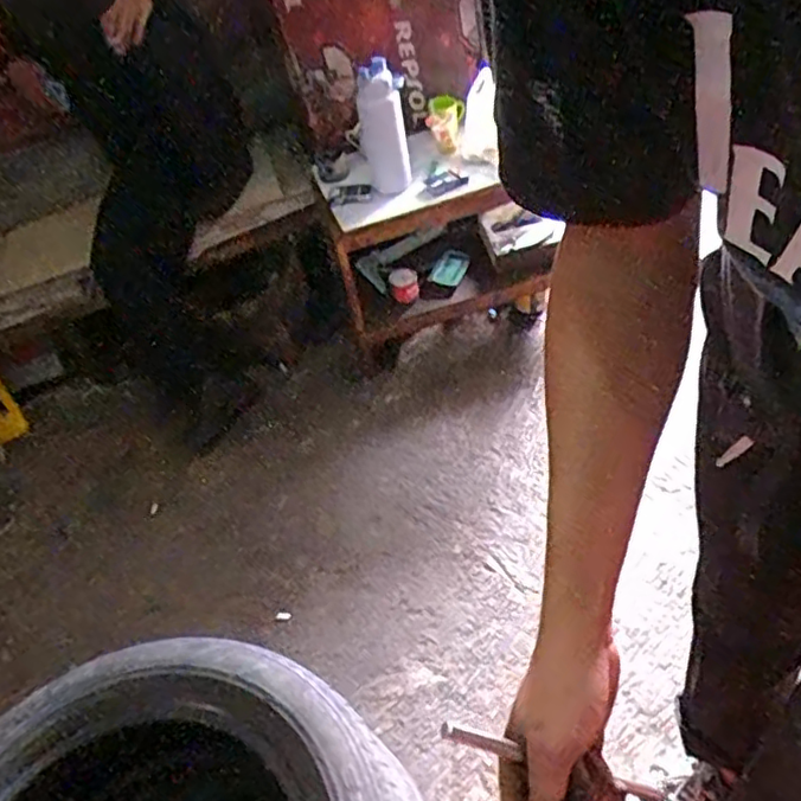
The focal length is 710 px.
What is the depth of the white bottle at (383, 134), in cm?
156.1
